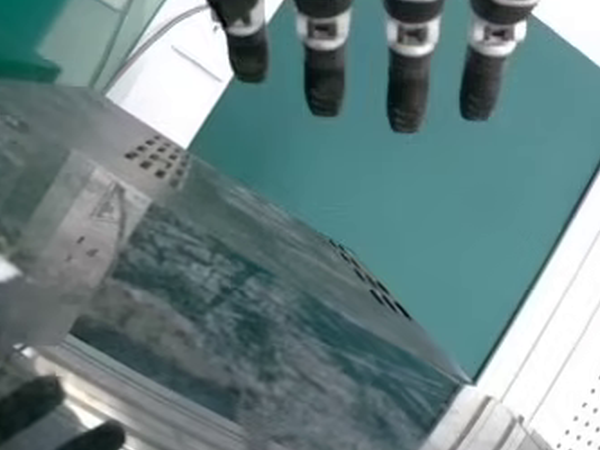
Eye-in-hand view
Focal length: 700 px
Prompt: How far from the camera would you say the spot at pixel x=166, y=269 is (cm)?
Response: Approx. 22 centimeters.

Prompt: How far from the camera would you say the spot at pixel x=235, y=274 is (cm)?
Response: Approx. 25 centimeters.

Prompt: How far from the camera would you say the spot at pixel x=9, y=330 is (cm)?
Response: Approx. 14 centimeters.

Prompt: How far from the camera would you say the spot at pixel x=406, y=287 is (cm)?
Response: Approx. 82 centimeters.

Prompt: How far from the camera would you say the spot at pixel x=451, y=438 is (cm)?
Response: Approx. 22 centimeters.

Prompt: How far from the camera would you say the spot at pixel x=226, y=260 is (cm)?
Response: Approx. 26 centimeters.

